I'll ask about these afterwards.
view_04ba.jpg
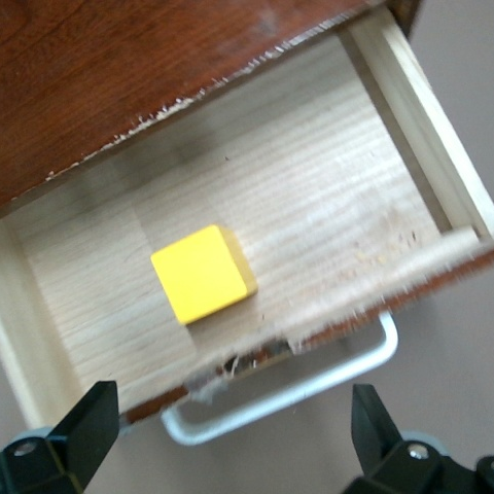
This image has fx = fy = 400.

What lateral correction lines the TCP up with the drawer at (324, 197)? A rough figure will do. right: 0.06 metres
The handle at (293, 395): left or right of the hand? right
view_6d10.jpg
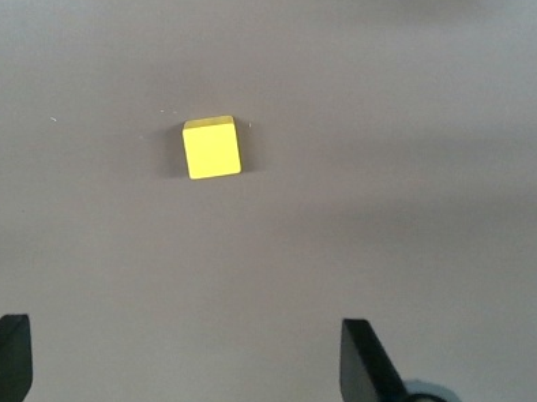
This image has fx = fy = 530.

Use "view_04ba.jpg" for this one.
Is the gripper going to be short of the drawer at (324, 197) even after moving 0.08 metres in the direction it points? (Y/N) Y
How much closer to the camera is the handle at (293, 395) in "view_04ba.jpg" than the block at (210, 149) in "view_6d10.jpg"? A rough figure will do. 0.24 metres
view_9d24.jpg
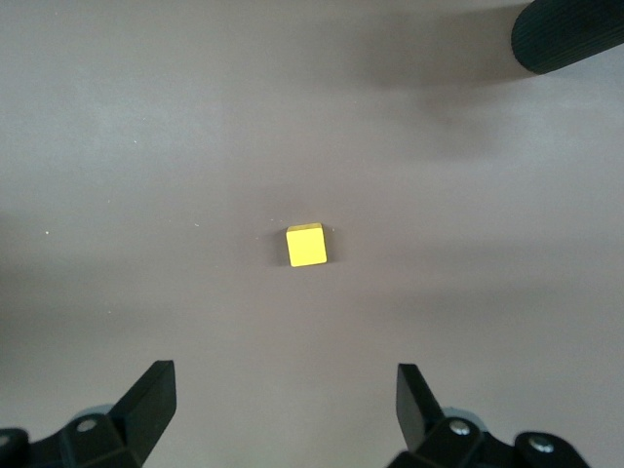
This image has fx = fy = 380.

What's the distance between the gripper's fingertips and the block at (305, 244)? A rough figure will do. around 0.35 metres
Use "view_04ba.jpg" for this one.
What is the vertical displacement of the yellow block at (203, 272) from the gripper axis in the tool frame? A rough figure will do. up: 0.03 metres
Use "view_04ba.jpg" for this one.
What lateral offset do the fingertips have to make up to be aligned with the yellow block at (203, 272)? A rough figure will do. left: 0.03 metres
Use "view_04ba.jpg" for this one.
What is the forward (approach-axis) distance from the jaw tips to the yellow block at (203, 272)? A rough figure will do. around 0.09 metres
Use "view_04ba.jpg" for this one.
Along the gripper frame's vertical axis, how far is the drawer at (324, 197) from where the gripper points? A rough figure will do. up: 0.08 metres
